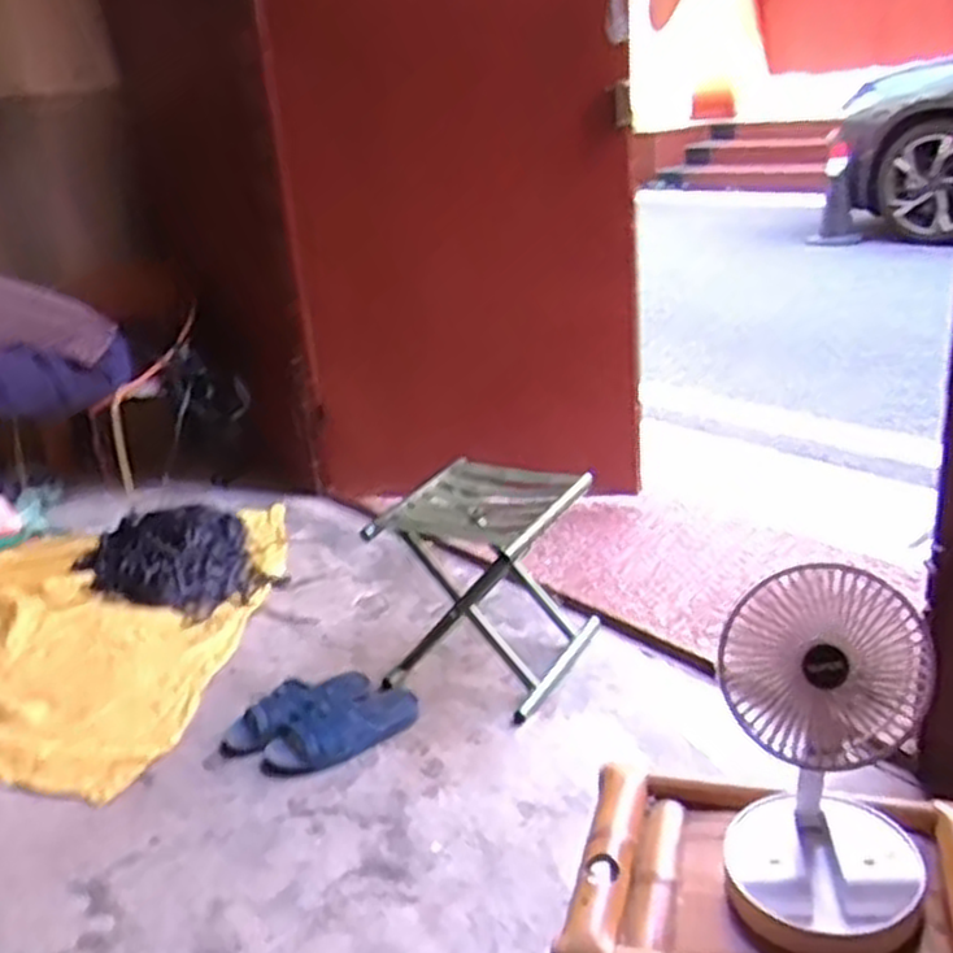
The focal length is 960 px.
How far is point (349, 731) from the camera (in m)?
1.448
